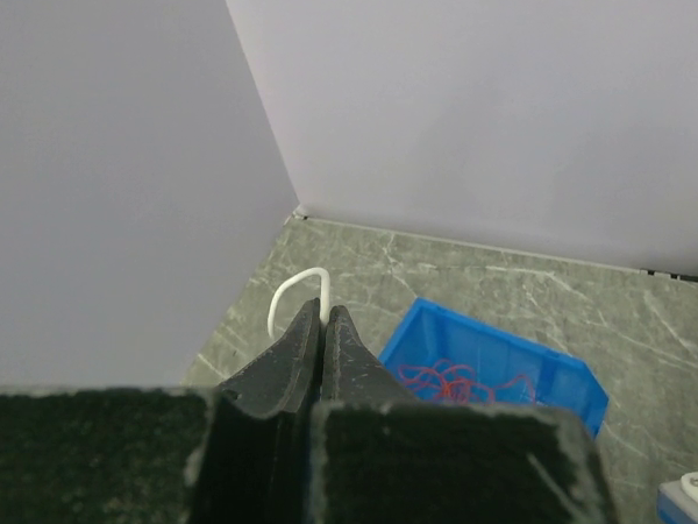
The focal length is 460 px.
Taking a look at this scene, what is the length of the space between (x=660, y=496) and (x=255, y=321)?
582 millimetres

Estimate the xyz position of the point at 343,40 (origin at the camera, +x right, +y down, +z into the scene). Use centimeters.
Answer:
(-0.7, -30.8, 62.9)

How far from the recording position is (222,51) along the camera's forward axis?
67.2 centimetres

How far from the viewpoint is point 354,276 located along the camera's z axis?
779 mm

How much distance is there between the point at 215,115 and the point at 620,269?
2.174 ft

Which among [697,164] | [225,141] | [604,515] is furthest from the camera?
[225,141]

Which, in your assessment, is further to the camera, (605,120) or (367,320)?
(367,320)

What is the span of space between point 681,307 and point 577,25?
404 millimetres

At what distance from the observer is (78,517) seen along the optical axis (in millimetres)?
29

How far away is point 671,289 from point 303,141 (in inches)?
24.31

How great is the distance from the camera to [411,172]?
75.7cm

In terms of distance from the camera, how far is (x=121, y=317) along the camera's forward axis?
59.5 cm

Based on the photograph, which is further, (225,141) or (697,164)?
(225,141)

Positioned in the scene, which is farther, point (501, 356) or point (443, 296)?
point (443, 296)

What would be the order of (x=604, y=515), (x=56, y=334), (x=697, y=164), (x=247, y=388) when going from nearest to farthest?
1. (x=604, y=515)
2. (x=247, y=388)
3. (x=56, y=334)
4. (x=697, y=164)

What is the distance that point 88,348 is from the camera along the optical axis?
0.56 metres

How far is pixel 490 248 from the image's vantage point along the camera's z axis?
2.493 ft

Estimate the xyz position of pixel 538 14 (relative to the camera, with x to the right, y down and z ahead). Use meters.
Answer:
(0.215, -0.281, 0.513)

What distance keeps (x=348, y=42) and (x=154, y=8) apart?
0.25 meters

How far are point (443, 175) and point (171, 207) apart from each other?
16.51 inches

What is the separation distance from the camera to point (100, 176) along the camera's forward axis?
535 millimetres

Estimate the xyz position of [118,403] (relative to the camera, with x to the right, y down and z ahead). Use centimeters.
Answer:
(-1.7, 1.1, 3.4)

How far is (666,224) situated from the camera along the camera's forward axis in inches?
25.25
